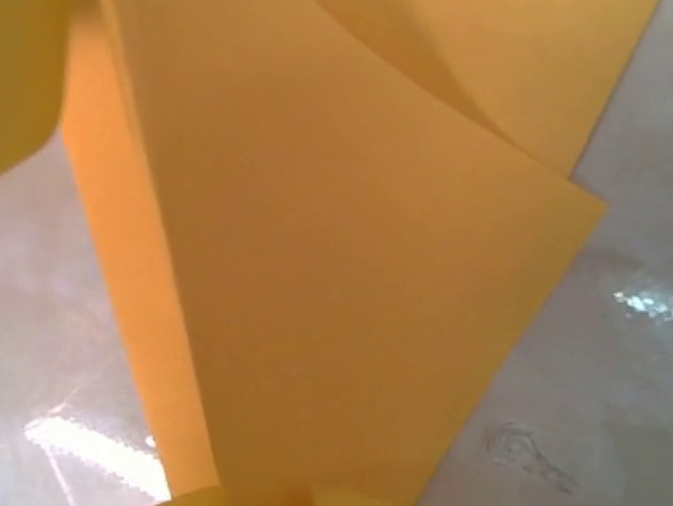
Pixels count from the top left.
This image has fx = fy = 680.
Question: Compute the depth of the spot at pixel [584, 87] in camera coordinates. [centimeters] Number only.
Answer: 9.4

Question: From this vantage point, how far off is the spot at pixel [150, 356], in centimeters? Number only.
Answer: 10.8

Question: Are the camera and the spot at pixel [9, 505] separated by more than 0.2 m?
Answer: no

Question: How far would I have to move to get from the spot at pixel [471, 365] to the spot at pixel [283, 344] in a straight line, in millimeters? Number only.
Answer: 27

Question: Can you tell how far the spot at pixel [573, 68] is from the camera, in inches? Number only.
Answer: 3.7

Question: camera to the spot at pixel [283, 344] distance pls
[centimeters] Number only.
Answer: 10.1

